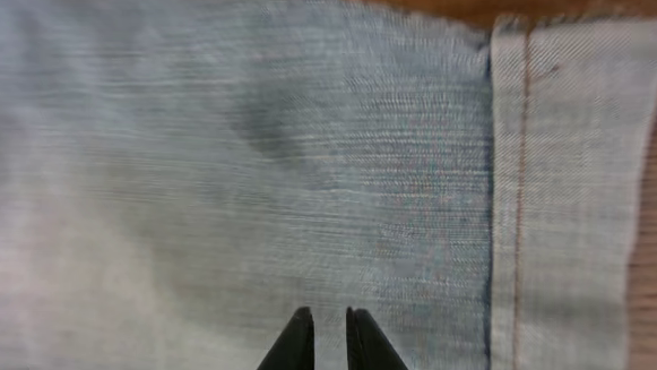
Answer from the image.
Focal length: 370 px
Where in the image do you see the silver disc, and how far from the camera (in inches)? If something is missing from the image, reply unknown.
unknown

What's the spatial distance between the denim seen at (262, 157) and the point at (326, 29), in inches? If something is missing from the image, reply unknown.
1.9 inches

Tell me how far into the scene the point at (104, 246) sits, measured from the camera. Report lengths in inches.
5.9 inches

